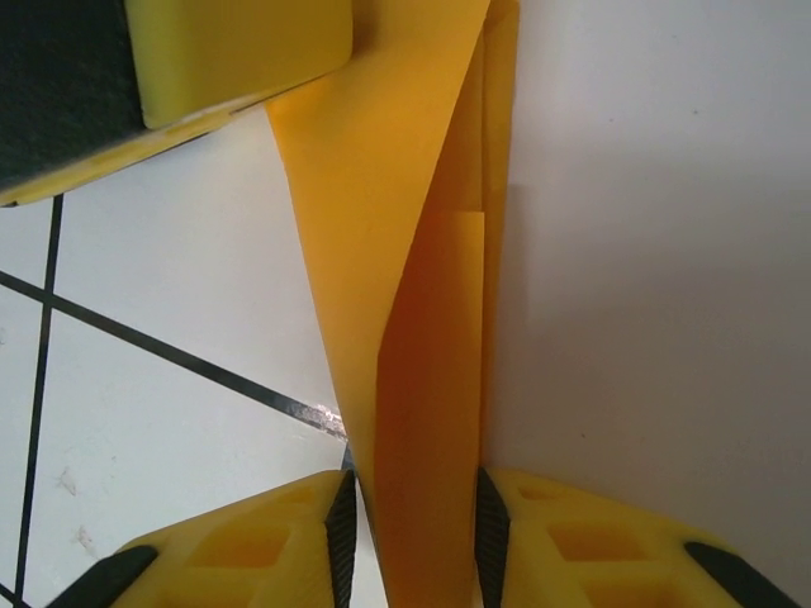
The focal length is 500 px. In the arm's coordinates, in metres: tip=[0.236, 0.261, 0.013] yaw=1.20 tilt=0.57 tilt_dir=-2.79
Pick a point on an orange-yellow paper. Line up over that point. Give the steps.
Orange-yellow paper: at (395, 142)
Going straight down, the gripper lands at: (416, 494)
Offset right in the image: about 0.000 m
Offset up in the image: about 0.062 m
Image right, in the arm's axes = (cos(yaw), sin(yaw)) = (cos(1.20), sin(1.20)) = (0.362, 0.932)
Image up, in the arm's axes = (-sin(yaw), cos(yaw)) = (-0.932, 0.362)
Move = offset right * image right + offset up * image up = 0.000 * (0.362, 0.932) + 0.062 * (-0.932, 0.362) = (-0.058, 0.022) m
Goal = tip + move = (0.236, 0.261) + (-0.058, 0.022) = (0.178, 0.283) m
Length of the move = sqrt((-0.058)^2 + 0.022^2) = 0.062 m
Lined up to begin with (within 0.02 m)? 0.062 >= 0.02, so no
